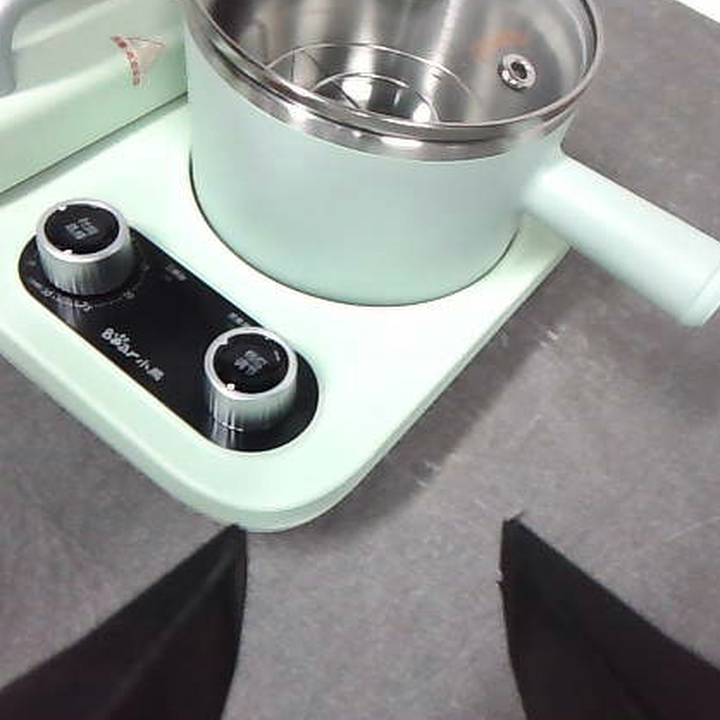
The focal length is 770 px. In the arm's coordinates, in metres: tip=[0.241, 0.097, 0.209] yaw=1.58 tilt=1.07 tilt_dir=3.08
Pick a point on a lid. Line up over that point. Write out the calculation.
Lid: pixel (383, 68)
Spot straight below the gripper: below the picture
Error right in the picture ~ 0.013 m
Error up in the picture ~ 0.276 m
Picture right, in the arm's axes = (cos(yaw), sin(yaw)) = (cos(1.58), sin(1.58)) = (-0.009, 1.000)
Picture up, in the arm's axes = (-sin(yaw), cos(yaw)) = (-1.000, -0.009)
Move = error right * picture right + error up * picture up = 0.013 * (-0.009, 1.000) + 0.276 * (-1.000, -0.009) = (-0.276, 0.011) m
Goal = tip + move = (0.241, 0.097) + (-0.276, 0.011) = (-0.035, 0.108) m
Length of the move = sqrt((-0.276)**2 + 0.011**2) = 0.276 m
Lined up to begin with (within 0.02 m)? 0.276 >= 0.02, so no
